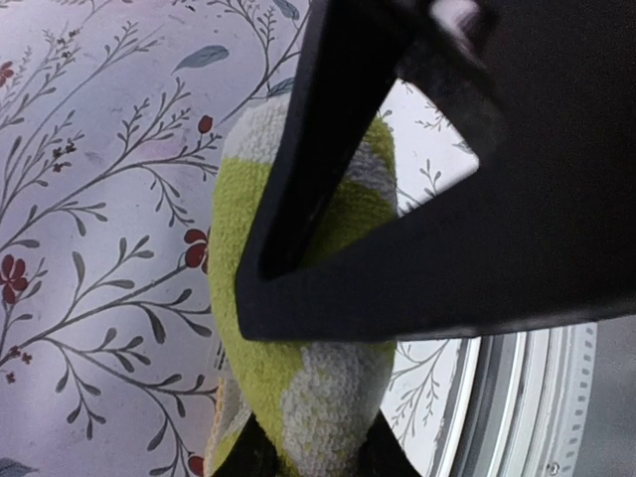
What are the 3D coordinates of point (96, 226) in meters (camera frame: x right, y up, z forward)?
(-0.074, 0.003, 0.099)

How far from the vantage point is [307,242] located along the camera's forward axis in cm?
6.4

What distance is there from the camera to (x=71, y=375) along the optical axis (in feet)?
0.28

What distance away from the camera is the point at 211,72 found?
128 millimetres

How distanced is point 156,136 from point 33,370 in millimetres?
95

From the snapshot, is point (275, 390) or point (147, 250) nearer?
point (275, 390)

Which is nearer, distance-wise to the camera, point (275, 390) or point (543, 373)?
point (275, 390)

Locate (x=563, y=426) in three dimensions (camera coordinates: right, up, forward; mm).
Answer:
(176, -136, 167)

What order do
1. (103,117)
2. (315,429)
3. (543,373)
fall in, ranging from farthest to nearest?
(543,373)
(103,117)
(315,429)

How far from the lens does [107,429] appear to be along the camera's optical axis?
0.08 metres

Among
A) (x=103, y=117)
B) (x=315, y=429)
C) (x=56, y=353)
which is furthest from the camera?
(x=103, y=117)

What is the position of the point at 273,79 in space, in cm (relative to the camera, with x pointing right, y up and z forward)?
(-1.8, 6.8, 13.9)

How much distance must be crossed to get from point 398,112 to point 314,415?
5.88 inches

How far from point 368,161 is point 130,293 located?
0.277 ft

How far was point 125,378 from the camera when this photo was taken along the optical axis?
0.300ft

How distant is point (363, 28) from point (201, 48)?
0.373ft

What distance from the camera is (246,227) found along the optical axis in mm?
68

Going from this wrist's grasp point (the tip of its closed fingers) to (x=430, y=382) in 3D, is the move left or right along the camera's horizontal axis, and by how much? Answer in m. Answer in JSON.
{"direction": "right", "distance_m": 0.051}

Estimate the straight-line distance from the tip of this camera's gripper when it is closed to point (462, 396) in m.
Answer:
0.11

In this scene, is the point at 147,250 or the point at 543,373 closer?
the point at 147,250

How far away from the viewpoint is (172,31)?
0.410 feet

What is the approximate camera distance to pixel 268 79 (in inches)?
5.43

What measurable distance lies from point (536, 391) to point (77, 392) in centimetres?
23.3

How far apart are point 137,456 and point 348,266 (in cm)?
10.6

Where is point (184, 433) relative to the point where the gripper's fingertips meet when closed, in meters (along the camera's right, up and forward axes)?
(-0.044, -0.015, 0.001)

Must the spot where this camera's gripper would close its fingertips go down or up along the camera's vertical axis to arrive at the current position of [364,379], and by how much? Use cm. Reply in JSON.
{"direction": "up", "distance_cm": 2.3}

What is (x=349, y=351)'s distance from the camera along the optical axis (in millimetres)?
63
